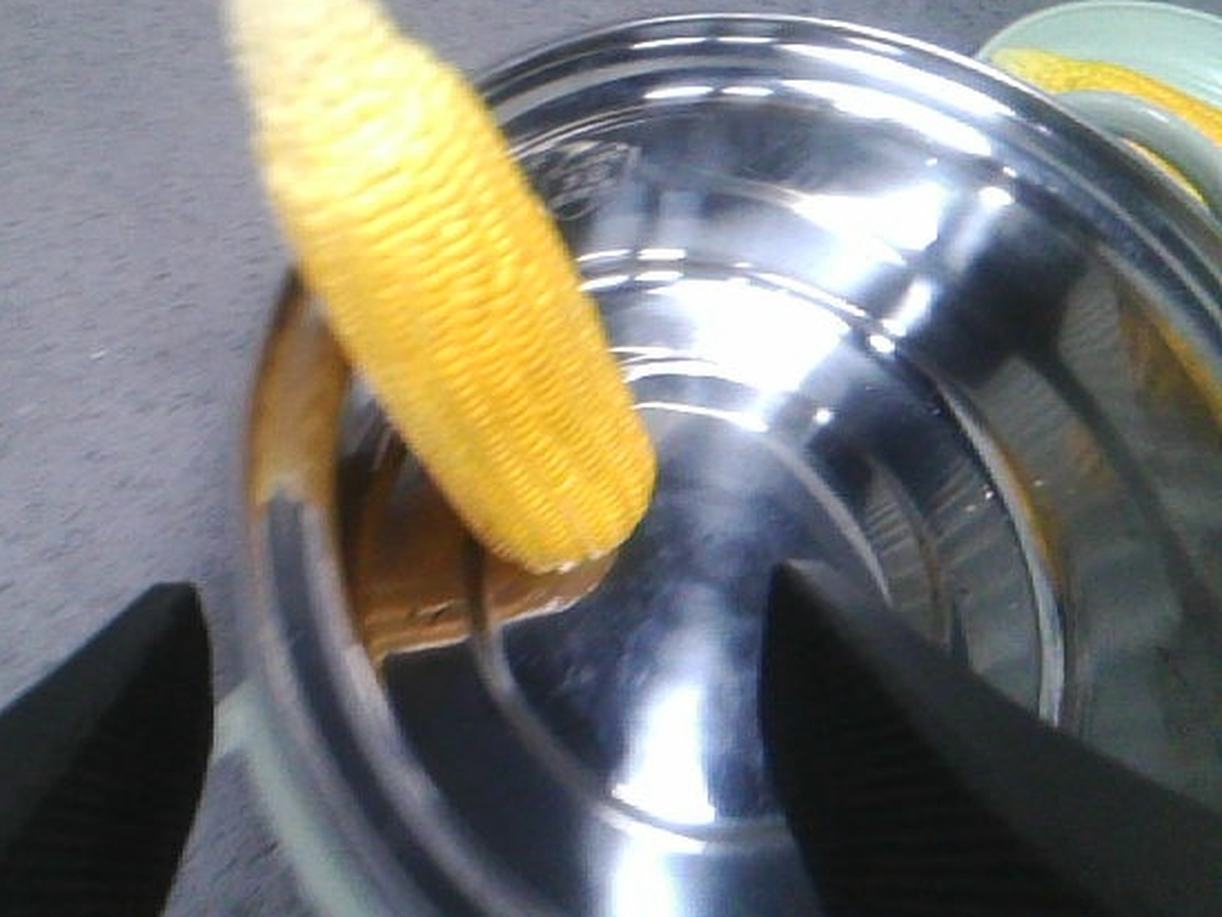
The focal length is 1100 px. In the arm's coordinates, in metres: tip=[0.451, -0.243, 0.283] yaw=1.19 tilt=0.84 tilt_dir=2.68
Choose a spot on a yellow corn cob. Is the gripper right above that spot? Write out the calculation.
Yellow corn cob: pixel (437, 265)
Going straight down, the gripper lands at: (425, 748)
Error right in the picture ≈ -0.004 m
Error up in the picture ≈ 0.072 m
Picture right, in the arm's axes = (cos(yaw), sin(yaw)) = (cos(1.19), sin(1.19)) = (0.372, 0.928)
Picture up, in the arm's axes = (-sin(yaw), cos(yaw)) = (-0.928, 0.372)
Move = error right * picture right + error up * picture up = -0.004 * (0.372, 0.928) + 0.072 * (-0.928, 0.372) = (-0.068, 0.023) m
Target = tip + move = (0.451, -0.243) + (-0.068, 0.023) = (0.383, -0.220) m
Distance to move = sqrt((-0.068)^2 + 0.023^2) = 0.072 m
Lined up (within 0.02 m)? 0.072 >= 0.02, so no
